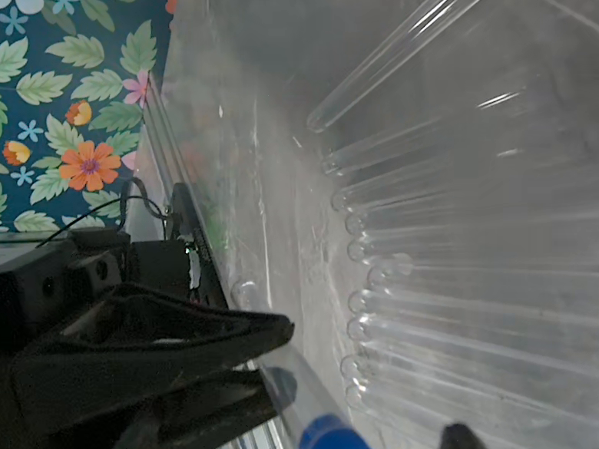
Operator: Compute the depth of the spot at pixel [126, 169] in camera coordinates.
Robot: I'd say 818 millimeters.
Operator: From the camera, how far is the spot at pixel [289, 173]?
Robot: Close to 361 millimeters.
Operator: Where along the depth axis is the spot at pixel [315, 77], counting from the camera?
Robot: I'd estimate 329 millimeters.
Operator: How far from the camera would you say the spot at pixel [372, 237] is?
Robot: About 285 millimeters from the camera.
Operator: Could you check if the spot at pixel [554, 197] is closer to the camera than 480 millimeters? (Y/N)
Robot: Y.
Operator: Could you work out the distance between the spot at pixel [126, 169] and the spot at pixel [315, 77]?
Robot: Around 569 millimeters, point to point.
